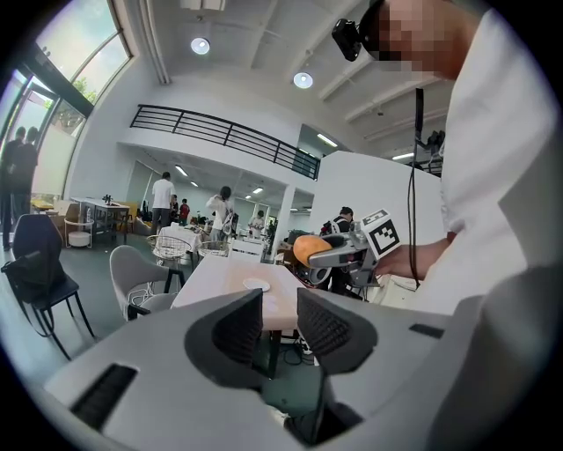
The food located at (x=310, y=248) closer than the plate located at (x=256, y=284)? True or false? True
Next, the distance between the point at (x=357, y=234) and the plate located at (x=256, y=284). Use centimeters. It comes to 63.3 centimeters.
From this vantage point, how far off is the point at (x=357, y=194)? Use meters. I'd say 2.800 meters.
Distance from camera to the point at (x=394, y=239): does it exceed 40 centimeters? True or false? False
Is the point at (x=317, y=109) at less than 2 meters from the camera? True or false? False
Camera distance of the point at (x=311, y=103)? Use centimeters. Depth: 402.4 centimeters.
